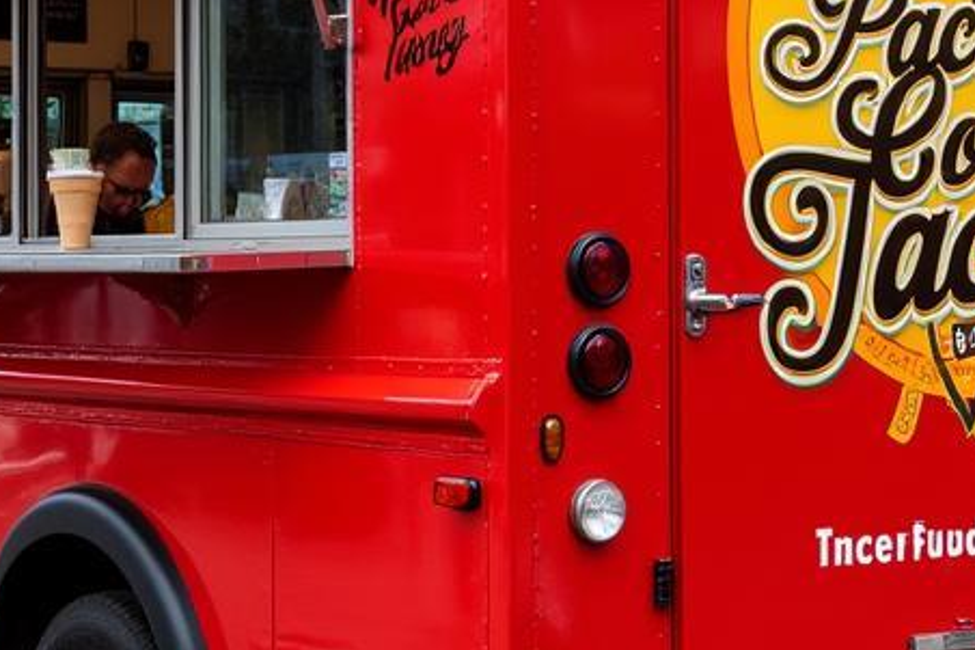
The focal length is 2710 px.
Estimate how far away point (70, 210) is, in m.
6.785
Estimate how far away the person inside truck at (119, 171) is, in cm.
679.7
